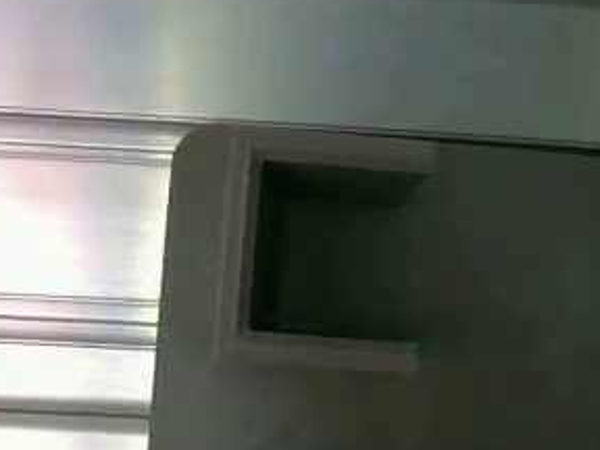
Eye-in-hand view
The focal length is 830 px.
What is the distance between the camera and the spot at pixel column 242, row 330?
13 centimeters.
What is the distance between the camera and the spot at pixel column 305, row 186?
16 centimeters.
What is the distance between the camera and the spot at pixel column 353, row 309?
17 centimeters.
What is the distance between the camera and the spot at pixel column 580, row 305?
17 centimeters.
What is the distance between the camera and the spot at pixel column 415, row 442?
17 centimeters.
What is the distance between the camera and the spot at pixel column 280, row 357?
13 centimeters.
